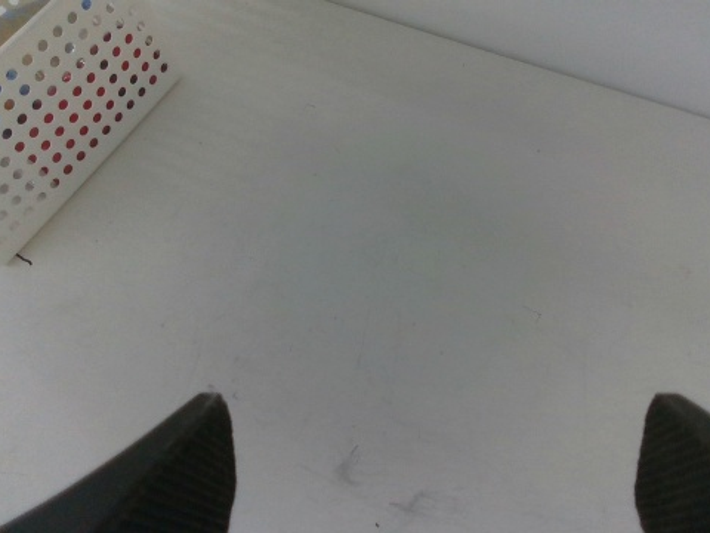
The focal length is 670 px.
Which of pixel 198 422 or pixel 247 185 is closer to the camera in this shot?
pixel 198 422

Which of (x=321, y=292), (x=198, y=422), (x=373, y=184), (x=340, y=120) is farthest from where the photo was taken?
(x=340, y=120)

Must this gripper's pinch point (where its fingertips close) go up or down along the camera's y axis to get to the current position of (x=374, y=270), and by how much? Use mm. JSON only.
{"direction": "up", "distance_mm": 30}

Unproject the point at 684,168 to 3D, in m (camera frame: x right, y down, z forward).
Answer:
(0.249, -0.074, 0.496)

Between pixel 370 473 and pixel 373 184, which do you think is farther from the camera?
pixel 373 184

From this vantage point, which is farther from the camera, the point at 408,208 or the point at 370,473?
the point at 408,208

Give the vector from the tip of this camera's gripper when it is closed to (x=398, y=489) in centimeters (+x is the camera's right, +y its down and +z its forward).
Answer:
(1.4, 10.7, 29.9)

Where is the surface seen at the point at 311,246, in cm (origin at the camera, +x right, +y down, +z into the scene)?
(-3.4, -1.5, 51.7)

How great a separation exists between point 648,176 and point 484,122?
13.6 centimetres

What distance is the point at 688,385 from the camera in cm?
41.8

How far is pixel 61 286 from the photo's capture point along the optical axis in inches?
21.07

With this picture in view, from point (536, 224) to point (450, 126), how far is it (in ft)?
0.386

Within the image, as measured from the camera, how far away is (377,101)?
0.579 meters

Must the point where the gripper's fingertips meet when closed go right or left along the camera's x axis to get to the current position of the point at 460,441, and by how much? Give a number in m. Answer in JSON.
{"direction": "right", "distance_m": 0.054}

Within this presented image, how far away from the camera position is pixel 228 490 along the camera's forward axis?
118 mm

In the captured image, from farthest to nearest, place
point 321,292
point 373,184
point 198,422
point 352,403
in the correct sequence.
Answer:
point 373,184 → point 321,292 → point 352,403 → point 198,422

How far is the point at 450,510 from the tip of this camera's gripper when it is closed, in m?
0.313

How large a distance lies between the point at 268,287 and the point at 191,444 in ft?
1.333

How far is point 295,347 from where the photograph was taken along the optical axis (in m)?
0.477

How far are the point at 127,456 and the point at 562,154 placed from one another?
1.581ft

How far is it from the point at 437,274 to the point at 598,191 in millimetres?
139

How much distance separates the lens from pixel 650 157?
505 millimetres

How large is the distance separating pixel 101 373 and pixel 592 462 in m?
0.341

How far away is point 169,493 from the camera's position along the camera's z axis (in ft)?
0.306

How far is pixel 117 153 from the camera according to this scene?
59.6cm

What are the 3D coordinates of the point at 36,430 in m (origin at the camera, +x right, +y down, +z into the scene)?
(-0.221, 0.114, 0.478)

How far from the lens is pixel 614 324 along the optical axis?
44.6 centimetres
